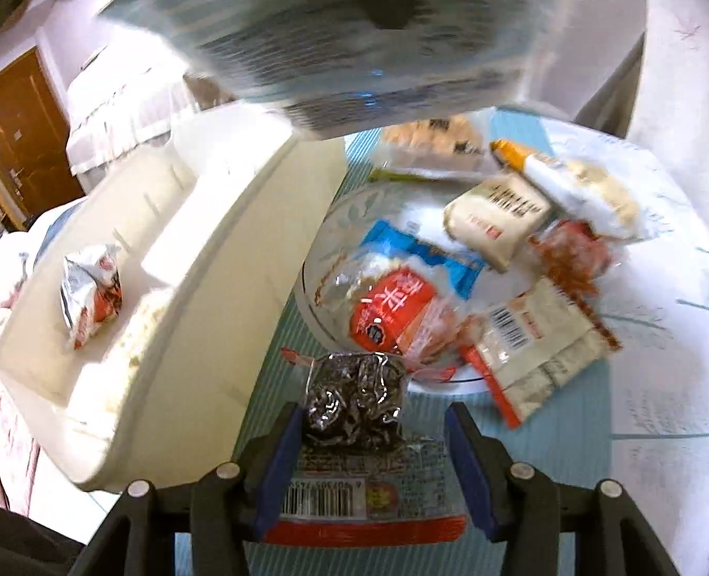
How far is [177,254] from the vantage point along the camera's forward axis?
27.2 cm

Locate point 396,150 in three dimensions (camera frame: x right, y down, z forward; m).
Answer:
(0.030, -0.104, 0.224)

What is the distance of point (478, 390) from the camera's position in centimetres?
15.0

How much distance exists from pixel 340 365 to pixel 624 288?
209 mm

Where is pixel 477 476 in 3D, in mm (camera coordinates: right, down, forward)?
(33, 50, 70)

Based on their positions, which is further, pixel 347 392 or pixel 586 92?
pixel 586 92

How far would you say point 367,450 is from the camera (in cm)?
10.5

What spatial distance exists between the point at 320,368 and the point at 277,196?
3.63 inches

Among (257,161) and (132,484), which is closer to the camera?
(132,484)

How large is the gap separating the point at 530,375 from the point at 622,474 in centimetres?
8.3

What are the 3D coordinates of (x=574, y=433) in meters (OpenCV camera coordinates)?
(0.114, 0.073, 0.125)

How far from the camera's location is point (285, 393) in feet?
0.54

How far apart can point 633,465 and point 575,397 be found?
5.8 centimetres

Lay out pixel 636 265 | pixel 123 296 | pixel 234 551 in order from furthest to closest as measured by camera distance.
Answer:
pixel 123 296 → pixel 636 265 → pixel 234 551

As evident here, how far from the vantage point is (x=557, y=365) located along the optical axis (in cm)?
13.7

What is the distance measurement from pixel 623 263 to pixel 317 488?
25.8 cm

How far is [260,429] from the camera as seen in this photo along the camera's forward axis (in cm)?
15.4

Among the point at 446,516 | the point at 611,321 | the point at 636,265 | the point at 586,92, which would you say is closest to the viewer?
the point at 446,516

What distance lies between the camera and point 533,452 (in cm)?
12.5

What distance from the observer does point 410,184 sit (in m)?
0.27

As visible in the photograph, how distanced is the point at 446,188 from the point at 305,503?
0.809ft

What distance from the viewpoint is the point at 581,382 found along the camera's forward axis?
0.14 m
